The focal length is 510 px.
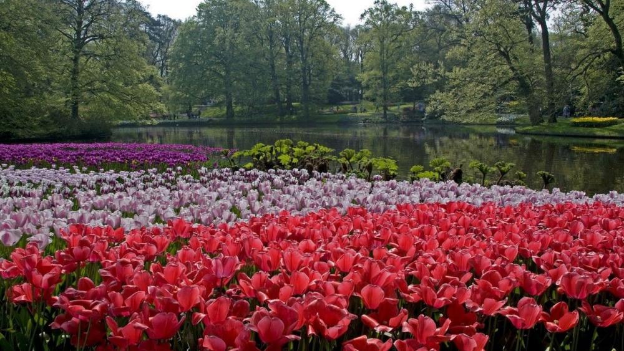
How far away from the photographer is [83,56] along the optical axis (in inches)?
1316

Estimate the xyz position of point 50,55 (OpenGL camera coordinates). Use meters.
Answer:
(-13.14, 6.03, -25.48)

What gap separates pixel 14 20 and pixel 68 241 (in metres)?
25.8

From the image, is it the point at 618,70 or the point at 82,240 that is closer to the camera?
the point at 82,240

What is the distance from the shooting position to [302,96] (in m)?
57.1

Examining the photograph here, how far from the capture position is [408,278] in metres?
2.64

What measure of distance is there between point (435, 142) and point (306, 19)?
1274 inches

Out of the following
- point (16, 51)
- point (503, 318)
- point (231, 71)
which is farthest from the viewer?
point (231, 71)

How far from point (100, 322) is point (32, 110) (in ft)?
88.4

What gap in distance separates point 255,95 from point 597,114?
32.1 metres

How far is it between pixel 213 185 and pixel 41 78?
22298 millimetres

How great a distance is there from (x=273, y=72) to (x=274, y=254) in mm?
54923

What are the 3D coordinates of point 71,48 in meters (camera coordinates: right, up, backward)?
(-14.95, 7.91, -31.47)

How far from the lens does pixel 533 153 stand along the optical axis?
67.5 feet

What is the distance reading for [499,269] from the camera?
2.19m

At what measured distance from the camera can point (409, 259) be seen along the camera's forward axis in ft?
8.39

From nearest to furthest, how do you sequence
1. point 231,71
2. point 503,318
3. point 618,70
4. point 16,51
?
point 503,318 → point 16,51 → point 618,70 → point 231,71

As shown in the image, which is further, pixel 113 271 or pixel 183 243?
pixel 183 243

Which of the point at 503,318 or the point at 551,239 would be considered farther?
the point at 551,239

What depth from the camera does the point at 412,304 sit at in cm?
220

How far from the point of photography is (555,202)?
6.45 meters

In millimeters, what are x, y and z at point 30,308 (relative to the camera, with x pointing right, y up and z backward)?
(-1196, -568, -2154)

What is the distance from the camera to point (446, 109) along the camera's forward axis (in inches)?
1350
